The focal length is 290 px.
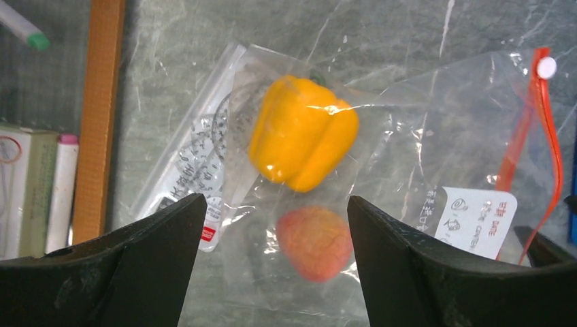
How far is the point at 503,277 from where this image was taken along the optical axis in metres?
0.043

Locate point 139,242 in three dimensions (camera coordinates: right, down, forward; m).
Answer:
(-0.043, 0.022, 0.085)

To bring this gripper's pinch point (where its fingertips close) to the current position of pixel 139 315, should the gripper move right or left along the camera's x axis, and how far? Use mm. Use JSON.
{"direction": "left", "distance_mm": 37}

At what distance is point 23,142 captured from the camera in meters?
0.186

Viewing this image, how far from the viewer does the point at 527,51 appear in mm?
307

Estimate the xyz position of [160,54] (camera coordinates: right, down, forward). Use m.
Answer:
(-0.105, -0.092, 0.242)

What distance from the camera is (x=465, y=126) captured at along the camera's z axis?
30.8 centimetres

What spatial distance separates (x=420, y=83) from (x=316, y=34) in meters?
0.116

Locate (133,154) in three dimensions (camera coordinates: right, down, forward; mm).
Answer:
(-132, -9, 250)

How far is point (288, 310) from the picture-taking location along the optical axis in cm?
30.3

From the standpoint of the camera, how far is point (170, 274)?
106 millimetres

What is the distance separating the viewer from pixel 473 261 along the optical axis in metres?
0.068

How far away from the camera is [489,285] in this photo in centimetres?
4.6

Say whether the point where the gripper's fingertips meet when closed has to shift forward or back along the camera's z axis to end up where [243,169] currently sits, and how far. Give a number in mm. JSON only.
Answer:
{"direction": "forward", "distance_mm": 120}

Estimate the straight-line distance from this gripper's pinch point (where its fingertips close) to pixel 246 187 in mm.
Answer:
127

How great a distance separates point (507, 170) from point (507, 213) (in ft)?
0.419

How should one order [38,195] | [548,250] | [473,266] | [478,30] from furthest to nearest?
[478,30]
[548,250]
[38,195]
[473,266]

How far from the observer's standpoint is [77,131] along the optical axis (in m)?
0.234

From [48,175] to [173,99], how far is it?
0.348 feet

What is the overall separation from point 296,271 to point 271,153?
144mm

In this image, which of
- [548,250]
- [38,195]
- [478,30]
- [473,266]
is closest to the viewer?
[473,266]

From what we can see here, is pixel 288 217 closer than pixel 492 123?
Yes

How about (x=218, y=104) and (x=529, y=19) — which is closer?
(x=218, y=104)

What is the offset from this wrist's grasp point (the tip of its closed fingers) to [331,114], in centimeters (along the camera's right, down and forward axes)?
(3.7, -5.3, 5.9)

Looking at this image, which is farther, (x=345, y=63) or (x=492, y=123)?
(x=492, y=123)

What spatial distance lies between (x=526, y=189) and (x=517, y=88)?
0.117m

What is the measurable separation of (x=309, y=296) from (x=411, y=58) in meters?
0.260
